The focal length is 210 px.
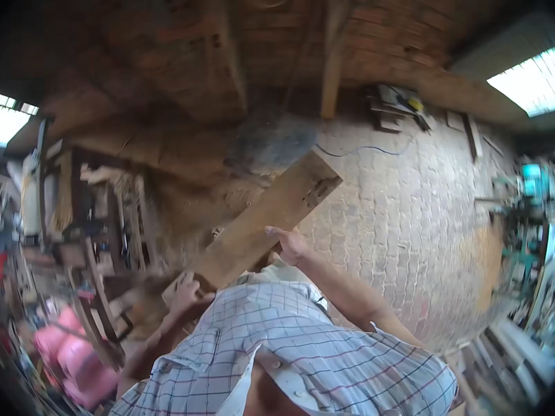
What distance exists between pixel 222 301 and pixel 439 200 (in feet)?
5.97

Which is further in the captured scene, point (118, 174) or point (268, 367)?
point (118, 174)

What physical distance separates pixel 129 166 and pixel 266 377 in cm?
136.6

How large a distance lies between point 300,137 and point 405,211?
3.496ft

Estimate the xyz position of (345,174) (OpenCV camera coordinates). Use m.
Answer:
(0.459, -0.225, 1.392)

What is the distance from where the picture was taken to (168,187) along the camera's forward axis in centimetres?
132.9

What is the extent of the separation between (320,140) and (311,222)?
558 mm

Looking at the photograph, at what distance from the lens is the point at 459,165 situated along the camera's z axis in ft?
4.70

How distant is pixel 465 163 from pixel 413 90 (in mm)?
963

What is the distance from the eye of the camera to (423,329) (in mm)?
1531

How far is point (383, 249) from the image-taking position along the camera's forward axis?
56.39 inches

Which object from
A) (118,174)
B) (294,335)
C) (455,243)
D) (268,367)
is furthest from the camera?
(455,243)

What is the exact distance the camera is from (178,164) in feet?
4.24

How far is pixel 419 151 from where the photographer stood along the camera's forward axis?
1405 millimetres

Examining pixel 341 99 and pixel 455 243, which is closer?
pixel 341 99

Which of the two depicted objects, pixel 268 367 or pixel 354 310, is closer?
pixel 268 367

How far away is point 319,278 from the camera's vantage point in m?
0.48

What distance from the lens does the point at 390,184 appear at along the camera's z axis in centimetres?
140.3

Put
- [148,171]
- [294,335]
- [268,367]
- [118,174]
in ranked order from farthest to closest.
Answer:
[148,171], [118,174], [294,335], [268,367]

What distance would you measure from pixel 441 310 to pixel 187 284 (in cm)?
233.4

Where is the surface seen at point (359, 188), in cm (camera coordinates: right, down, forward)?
(56.8, -13.3, 140.4)

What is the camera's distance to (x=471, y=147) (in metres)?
1.38

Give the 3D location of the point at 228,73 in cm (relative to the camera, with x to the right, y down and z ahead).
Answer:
(-21.2, -57.2, 76.8)
